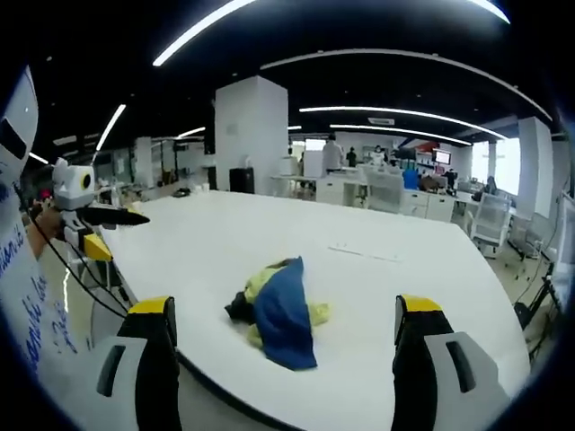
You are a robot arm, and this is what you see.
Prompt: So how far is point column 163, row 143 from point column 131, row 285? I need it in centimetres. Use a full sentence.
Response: Going straight from point column 163, row 143 to point column 131, row 285 covers 712.3 centimetres.

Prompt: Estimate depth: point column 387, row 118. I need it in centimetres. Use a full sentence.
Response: Point column 387, row 118 is at a depth of 507.6 centimetres.

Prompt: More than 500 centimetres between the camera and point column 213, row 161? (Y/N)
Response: N.

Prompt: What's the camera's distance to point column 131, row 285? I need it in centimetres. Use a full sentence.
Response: The depth of point column 131, row 285 is 40.2 centimetres.

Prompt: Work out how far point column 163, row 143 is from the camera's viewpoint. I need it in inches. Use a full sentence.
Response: The camera is separated from point column 163, row 143 by 219.0 inches.

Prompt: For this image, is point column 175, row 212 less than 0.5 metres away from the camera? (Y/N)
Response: N.

